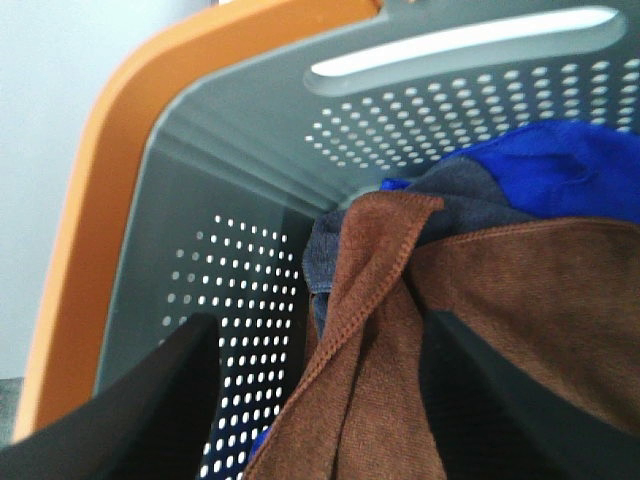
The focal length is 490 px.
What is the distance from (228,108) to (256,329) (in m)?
0.126

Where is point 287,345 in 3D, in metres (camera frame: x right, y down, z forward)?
(-0.019, 0.079, 0.305)

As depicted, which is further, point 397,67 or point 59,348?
point 397,67

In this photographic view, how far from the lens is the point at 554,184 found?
0.797 ft

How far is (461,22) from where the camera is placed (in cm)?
17.0

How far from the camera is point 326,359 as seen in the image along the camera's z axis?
8.23 inches

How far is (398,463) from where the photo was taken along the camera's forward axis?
19.9 cm

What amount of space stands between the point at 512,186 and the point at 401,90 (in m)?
0.083

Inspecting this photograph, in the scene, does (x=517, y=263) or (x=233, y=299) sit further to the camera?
(x=233, y=299)

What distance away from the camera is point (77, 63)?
37.9cm

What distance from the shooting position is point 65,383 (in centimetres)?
17.4

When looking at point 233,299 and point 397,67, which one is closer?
point 397,67

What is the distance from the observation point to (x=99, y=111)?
0.630ft

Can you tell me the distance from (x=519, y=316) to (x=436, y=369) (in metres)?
0.110

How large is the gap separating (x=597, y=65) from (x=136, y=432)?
193mm

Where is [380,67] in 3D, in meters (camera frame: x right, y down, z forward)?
(0.026, -0.063, 0.206)

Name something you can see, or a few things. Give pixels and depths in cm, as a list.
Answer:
- blue cloth [560, 170]: 24.5 cm
- towel [490, 331]: 20.3 cm

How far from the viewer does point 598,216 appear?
0.742 feet
